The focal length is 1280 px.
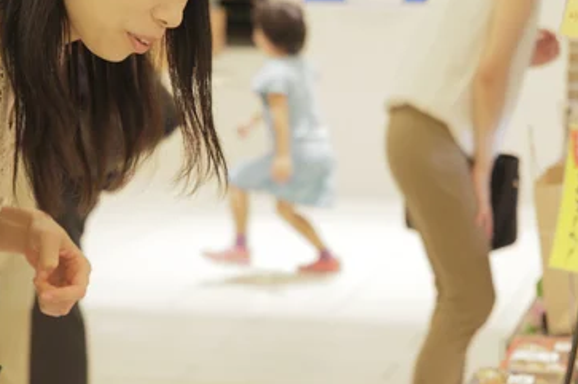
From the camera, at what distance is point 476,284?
12.2ft

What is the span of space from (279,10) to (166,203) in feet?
8.36

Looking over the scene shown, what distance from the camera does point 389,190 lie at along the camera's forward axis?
29.2 ft

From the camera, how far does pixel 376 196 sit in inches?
352

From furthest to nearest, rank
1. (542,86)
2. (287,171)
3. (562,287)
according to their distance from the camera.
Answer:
1. (542,86)
2. (287,171)
3. (562,287)

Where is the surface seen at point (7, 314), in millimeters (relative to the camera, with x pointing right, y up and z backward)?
(-671, -293, -3106)

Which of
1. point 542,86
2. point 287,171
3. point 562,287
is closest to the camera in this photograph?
point 562,287

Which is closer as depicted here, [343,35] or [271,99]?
[271,99]

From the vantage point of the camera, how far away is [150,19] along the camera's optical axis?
155 cm

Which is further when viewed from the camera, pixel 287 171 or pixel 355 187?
pixel 355 187

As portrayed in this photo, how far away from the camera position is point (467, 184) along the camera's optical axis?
3.72 meters

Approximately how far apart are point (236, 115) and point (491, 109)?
18.8 ft

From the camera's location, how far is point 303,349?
5.46m

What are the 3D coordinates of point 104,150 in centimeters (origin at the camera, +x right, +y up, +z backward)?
(-26, 6, -184)

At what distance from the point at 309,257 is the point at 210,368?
87.7 inches

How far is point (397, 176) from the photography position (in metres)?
3.78

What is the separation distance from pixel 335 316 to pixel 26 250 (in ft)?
13.5

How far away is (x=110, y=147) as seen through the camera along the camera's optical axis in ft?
6.12

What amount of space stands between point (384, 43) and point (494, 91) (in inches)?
208

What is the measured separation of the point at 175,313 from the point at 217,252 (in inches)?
40.8

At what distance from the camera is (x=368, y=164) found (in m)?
8.95

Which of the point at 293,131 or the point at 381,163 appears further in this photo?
the point at 381,163

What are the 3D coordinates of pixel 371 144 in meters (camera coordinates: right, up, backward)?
(0.57, 0.33, -8.88)
